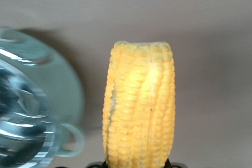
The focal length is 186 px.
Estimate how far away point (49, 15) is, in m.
0.342
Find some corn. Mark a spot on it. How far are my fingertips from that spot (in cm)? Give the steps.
Where the fingertips would meet: pixel (141, 155), depth ≈ 16.4 cm
Corn: pixel (139, 129), depth ≈ 10.7 cm
Forward = object depth - fingertip depth = 10.7 - 16.4 = -5.7 cm
Right of the fingertips ≈ 0.3 cm
Down from the fingertips ≈ -3.5 cm
Distance = √(forward² + right² + down²) = √((-5.7)² + 0.3² + (-3.5)²) = 6.7 cm
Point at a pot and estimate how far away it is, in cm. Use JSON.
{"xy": [23, 129], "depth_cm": 33.7}
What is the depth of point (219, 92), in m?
0.412
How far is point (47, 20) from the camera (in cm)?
34.6
